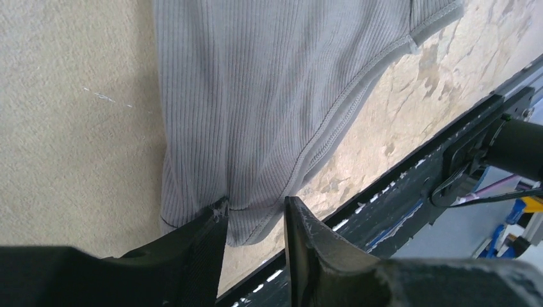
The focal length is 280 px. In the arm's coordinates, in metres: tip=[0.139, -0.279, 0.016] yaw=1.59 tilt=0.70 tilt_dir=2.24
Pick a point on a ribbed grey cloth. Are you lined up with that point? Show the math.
Ribbed grey cloth: pixel (272, 65)
Going straight down, the gripper lands at: (251, 193)
Offset right in the image ~ 0.013 m
Offset up in the image ~ 0.069 m
Image right, in the arm's axes = (cos(yaw), sin(yaw)) = (cos(1.59), sin(1.59)) = (-0.019, 1.000)
Image up, in the arm's axes = (-sin(yaw), cos(yaw)) = (-1.000, -0.019)
Move = offset right * image right + offset up * image up = 0.013 * (-0.019, 1.000) + 0.069 * (-1.000, -0.019) = (-0.069, 0.012) m
Target = tip + move = (0.139, -0.279) + (-0.069, 0.012) = (0.070, -0.267) m
Length of the move = sqrt((-0.069)**2 + 0.012**2) = 0.070 m
Lined up (within 0.02 m)? 0.070 >= 0.02, so no
